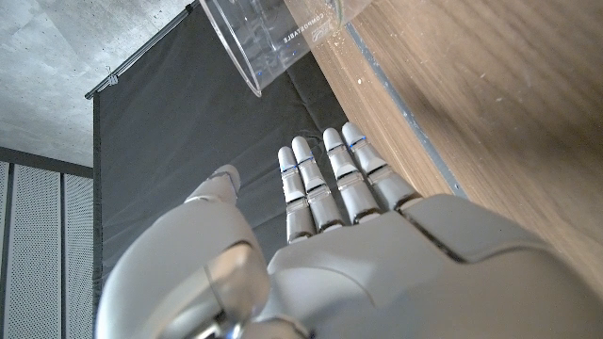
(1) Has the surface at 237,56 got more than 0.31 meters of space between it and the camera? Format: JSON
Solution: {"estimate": false}
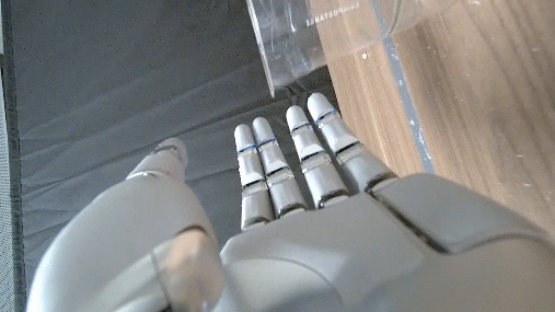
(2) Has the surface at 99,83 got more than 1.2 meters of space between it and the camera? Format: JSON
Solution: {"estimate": false}
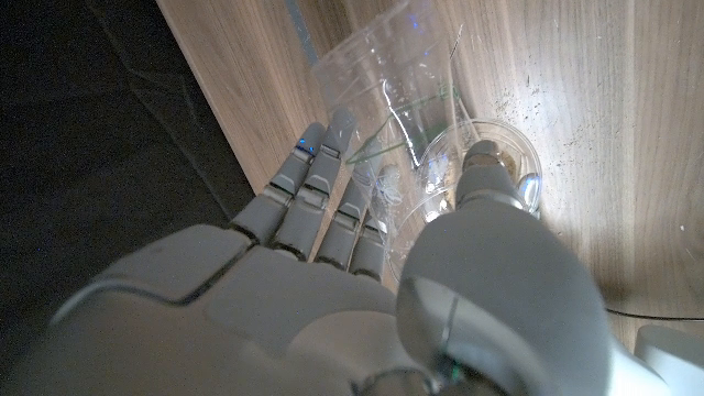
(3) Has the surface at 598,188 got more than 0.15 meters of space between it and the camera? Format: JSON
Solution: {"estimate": true}
